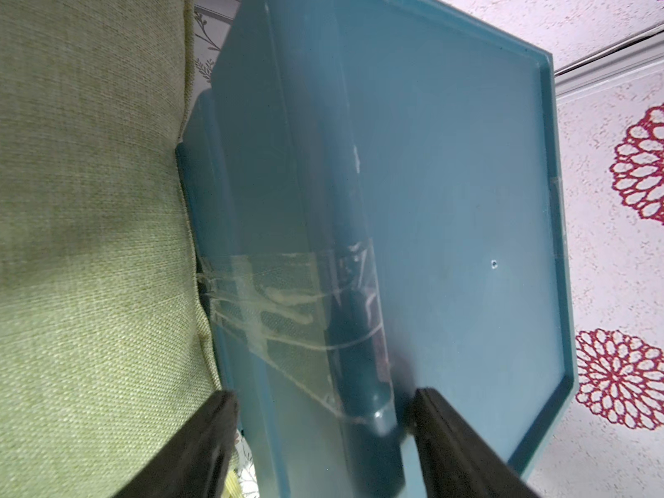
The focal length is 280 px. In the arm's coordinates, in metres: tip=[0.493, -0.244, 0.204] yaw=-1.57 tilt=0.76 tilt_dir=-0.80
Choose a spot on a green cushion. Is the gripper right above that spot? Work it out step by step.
Green cushion: pixel (83, 360)
Going straight down, the gripper lands at: (331, 404)
Offset right in the picture ≈ -0.075 m
Offset up in the picture ≈ 0.005 m
Picture right, in the arm's axes = (cos(yaw), sin(yaw)) = (cos(-1.57), sin(-1.57)) = (0.001, -1.000)
Picture up, in the arm's axes = (-sin(yaw), cos(yaw)) = (1.000, 0.001)
Move = offset right × picture right + offset up × picture up = -0.075 × (0.001, -1.000) + 0.005 × (1.000, 0.001) = (0.005, 0.075) m
Target = tip + move = (0.493, -0.244) + (0.005, 0.075) = (0.498, -0.169) m
Length of the move = √(0.005² + 0.075²) = 0.075 m
Lined up (within 0.02 m)? 0.075 ≥ 0.02, so no
